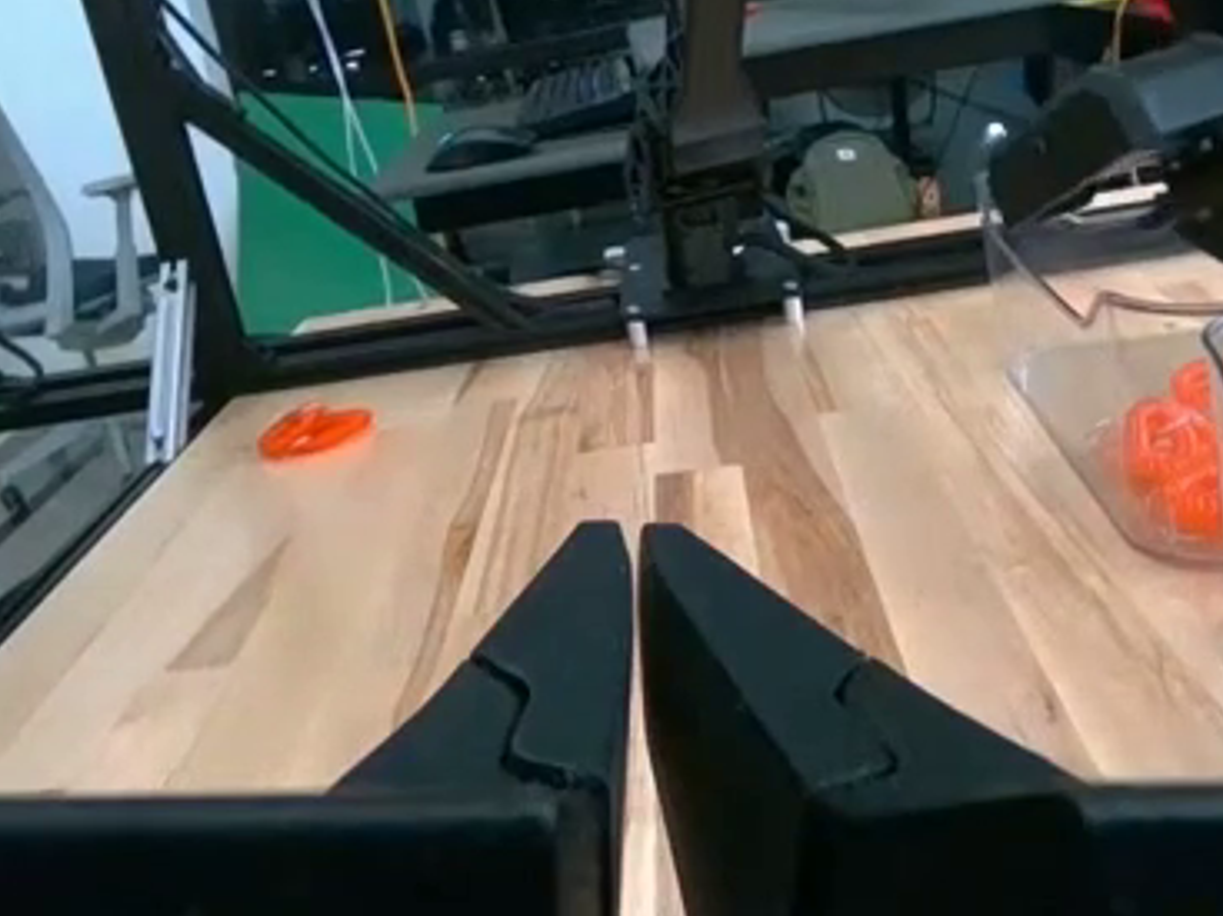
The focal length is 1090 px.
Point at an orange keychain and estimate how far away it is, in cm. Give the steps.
Pixel: (314, 431)
Edge pixels: (266, 435), (372, 422)
Apparent size = sqrt((372 - 266)**2 + (435 - 422)**2) = 107 px
Physical size ~ 7.1 cm
Depth = focal length * physical size / apparent size = 1090 * 7.1 / 107 = 72.3 cm
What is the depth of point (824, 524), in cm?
47.5
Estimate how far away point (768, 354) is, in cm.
67.9
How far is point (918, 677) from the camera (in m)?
0.37
